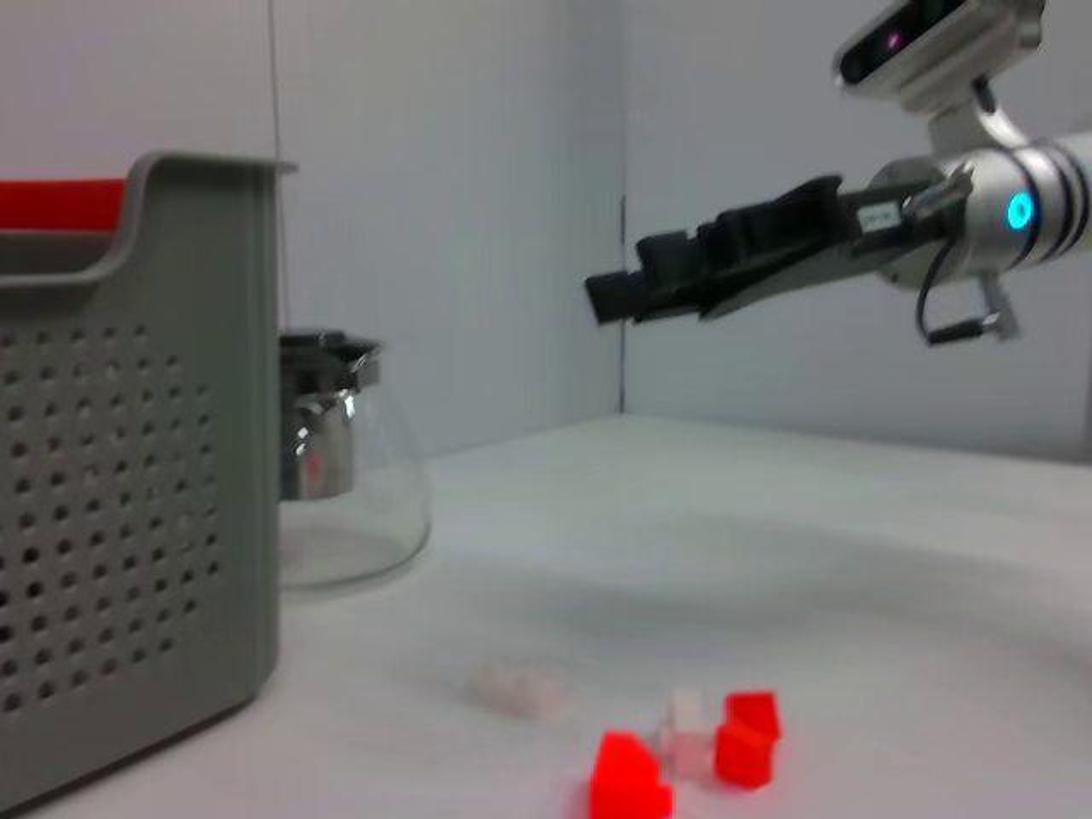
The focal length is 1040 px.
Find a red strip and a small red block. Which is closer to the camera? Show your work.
Red strip: at (31, 205), depth ≈ 49.0 cm
Small red block: at (744, 749), depth ≈ 32.4 cm
Depths: 32.4 < 49.0
Answer: small red block
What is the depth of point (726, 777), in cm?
33.0
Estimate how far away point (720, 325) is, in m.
0.94
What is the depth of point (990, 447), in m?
0.82
